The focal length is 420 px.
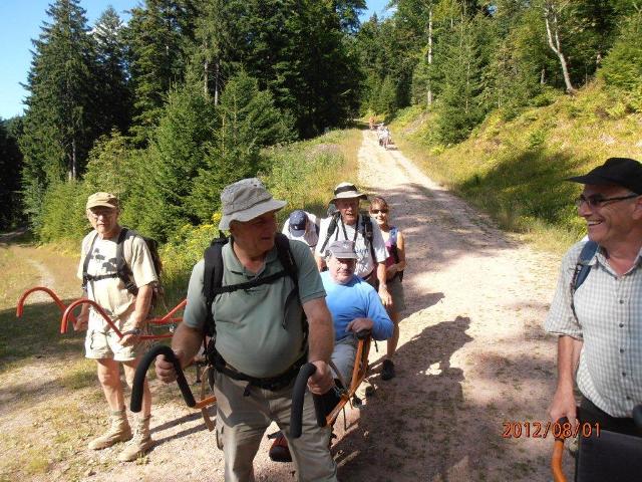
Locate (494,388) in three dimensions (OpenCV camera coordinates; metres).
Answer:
(1.83, 1.56, 4.43)

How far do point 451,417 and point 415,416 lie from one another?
1.11 ft

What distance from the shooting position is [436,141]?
2612cm

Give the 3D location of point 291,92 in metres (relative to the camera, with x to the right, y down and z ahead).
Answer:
(-2.87, -14.36, 40.53)

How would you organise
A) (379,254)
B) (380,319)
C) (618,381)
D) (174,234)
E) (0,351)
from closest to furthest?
(618,381) < (380,319) < (379,254) < (0,351) < (174,234)

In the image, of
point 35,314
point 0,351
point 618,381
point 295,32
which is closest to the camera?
point 618,381

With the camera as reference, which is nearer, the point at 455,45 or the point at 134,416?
the point at 134,416

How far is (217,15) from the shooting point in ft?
110

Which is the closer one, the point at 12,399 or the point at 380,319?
the point at 380,319

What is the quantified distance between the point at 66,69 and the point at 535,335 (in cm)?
4400

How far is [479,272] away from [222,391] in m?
6.88

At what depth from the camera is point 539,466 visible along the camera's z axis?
3.29m

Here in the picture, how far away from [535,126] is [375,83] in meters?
41.2

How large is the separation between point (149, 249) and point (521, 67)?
81.8 ft

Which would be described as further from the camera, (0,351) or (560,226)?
(560,226)

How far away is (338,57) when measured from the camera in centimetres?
4425

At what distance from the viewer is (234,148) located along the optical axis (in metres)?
15.9

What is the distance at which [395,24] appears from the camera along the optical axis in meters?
61.2

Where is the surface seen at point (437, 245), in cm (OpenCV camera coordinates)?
(280, 11, 1002)

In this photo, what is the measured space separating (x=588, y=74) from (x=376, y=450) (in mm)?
26865

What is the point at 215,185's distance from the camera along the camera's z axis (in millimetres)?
15891

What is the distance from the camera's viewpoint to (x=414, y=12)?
53.9 meters

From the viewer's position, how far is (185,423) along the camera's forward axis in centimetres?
423
